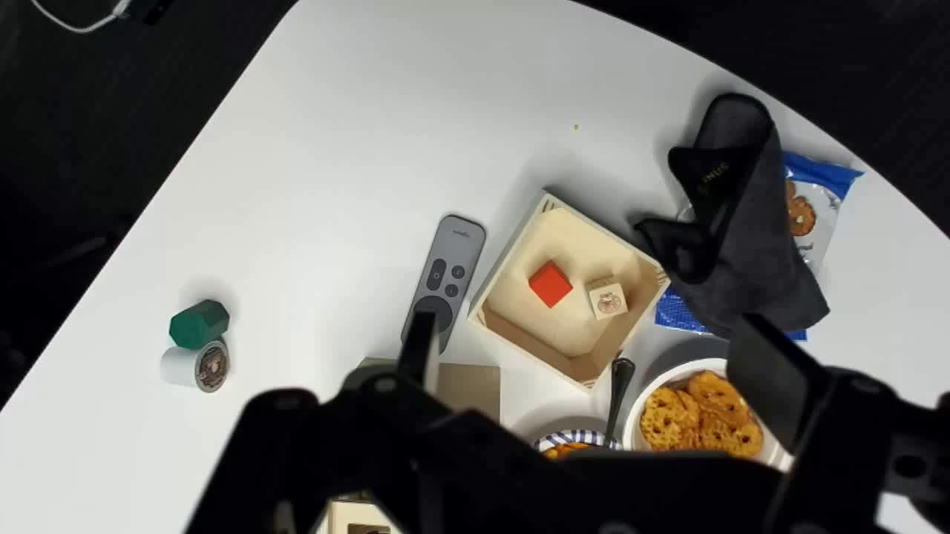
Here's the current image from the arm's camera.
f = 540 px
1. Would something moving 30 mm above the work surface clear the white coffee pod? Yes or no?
no
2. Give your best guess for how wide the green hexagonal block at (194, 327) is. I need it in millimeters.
37 mm
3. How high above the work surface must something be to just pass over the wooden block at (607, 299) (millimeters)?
31 mm
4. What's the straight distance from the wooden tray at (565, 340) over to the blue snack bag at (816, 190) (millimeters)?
252 mm
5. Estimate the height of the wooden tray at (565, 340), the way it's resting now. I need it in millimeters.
28 mm
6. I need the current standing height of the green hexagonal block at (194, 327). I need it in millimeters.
37 mm
